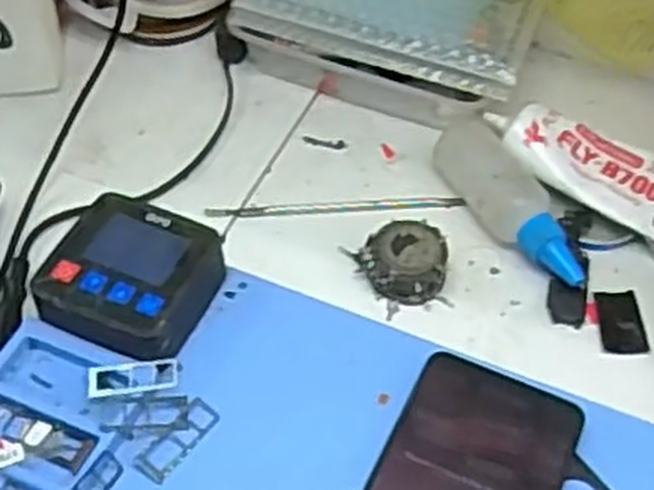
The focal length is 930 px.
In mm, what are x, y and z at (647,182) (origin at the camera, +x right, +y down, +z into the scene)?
(177, -34, 503)

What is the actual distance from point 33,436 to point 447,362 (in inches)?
7.30

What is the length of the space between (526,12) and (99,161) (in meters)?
0.264

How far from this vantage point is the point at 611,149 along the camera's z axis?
0.518 metres

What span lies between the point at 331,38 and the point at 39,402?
0.835ft

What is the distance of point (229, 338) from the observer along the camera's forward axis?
1.480 feet

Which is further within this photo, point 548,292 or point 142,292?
point 548,292

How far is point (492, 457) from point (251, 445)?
10.6 centimetres

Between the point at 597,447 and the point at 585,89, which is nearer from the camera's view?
the point at 597,447

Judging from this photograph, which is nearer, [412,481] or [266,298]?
[412,481]

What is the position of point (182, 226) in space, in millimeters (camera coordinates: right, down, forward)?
(-70, -9, 454)

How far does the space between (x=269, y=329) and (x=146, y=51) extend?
218mm

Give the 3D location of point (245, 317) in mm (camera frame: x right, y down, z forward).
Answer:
(-39, 36, 460)

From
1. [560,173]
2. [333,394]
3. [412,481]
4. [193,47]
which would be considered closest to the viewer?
[412,481]

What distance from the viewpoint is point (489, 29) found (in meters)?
0.530

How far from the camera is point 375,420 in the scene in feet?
1.387

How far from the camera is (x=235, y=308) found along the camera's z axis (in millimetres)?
462

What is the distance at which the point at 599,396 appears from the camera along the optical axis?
0.434 m

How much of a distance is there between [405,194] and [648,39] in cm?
19.0

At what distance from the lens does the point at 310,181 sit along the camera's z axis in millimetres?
526

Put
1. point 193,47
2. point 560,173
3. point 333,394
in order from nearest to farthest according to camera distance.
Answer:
point 333,394 → point 560,173 → point 193,47

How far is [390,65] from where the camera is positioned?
0.530 metres

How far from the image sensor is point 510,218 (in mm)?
479
